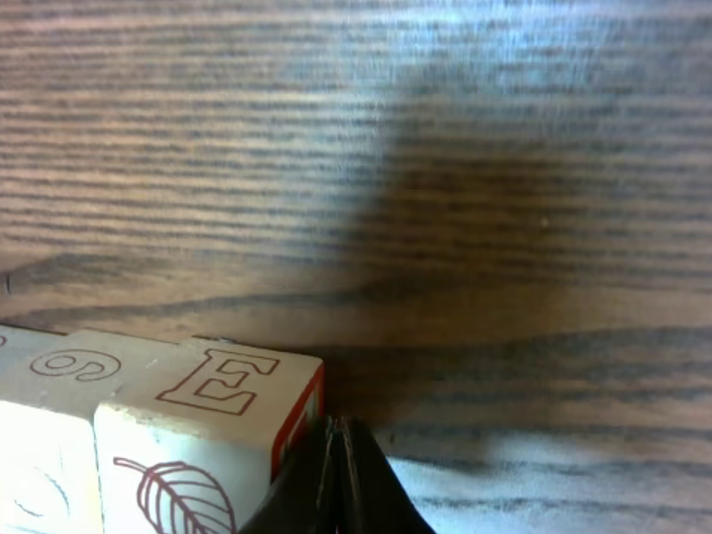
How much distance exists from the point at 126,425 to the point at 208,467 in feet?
0.048

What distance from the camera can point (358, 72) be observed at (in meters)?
0.082

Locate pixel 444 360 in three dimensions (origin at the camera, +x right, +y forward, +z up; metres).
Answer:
(0.016, 0.092, -0.017)

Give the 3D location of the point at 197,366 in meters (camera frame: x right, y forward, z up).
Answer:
(-0.030, 0.090, -0.019)

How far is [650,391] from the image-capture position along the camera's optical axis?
8.5 cm

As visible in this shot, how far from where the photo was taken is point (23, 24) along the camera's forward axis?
9.3 centimetres

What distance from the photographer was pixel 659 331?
0.083 m

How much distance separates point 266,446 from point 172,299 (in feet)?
0.147

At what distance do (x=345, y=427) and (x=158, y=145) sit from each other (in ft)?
0.212

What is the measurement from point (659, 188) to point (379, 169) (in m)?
0.044

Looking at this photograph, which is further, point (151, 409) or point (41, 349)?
point (41, 349)

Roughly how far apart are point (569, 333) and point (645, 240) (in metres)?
0.019

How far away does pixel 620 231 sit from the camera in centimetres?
8.0

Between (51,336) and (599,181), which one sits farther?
(51,336)

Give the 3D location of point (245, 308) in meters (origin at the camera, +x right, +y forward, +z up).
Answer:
(-0.023, 0.098, -0.008)

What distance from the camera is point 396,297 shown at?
0.298 ft

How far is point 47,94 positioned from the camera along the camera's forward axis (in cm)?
9.6

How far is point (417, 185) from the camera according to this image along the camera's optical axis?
8.5cm

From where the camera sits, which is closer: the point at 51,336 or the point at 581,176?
the point at 581,176

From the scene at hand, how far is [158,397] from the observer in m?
0.078

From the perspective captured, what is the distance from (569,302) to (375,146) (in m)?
0.043
